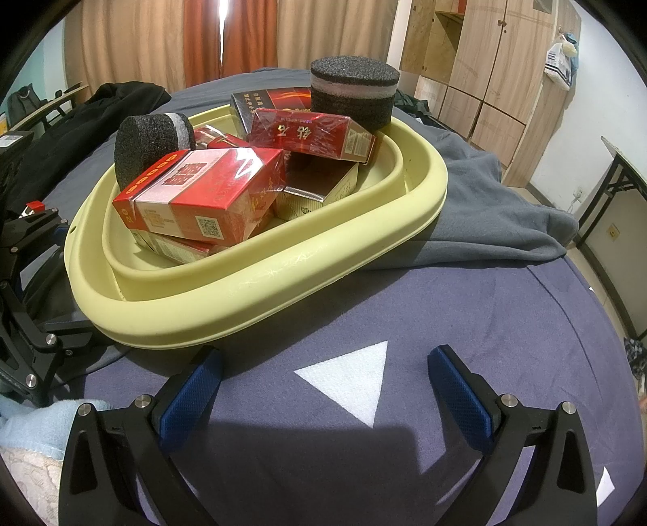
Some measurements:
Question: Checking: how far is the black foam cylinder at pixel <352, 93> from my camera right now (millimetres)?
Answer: 133 millimeters

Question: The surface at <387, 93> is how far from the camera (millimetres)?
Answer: 136 millimeters

